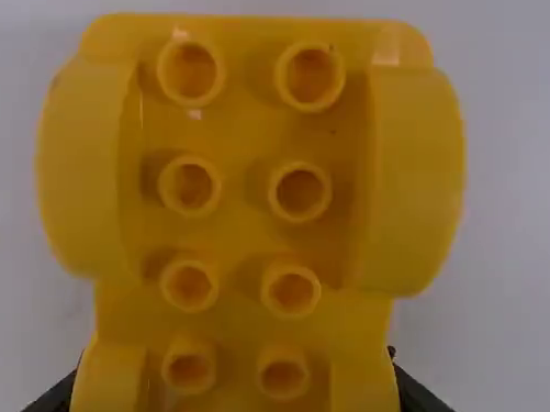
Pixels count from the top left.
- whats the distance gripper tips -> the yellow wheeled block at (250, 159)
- 5.4 centimetres away.
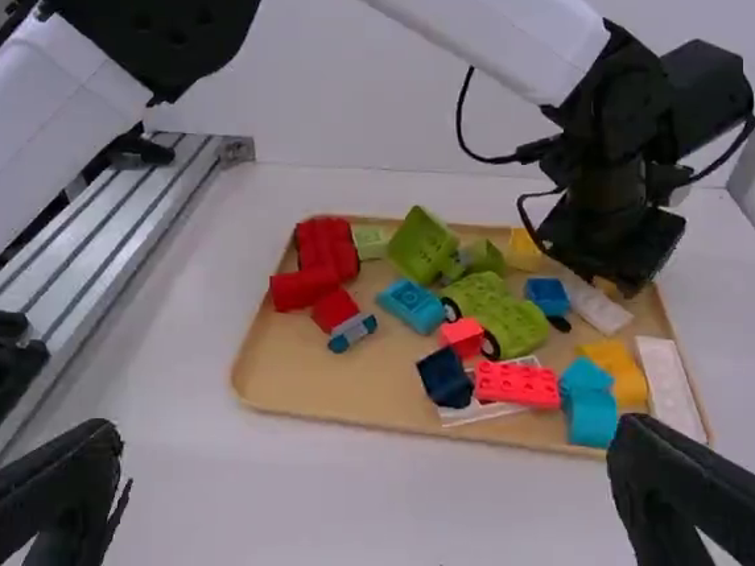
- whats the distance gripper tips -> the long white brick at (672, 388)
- 40.6 centimetres away.
